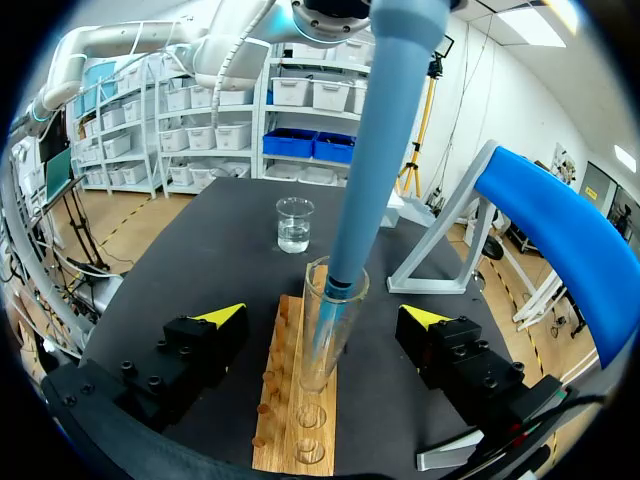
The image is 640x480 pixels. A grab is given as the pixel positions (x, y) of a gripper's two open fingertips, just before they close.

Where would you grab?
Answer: [[270, 221], [317, 224]]

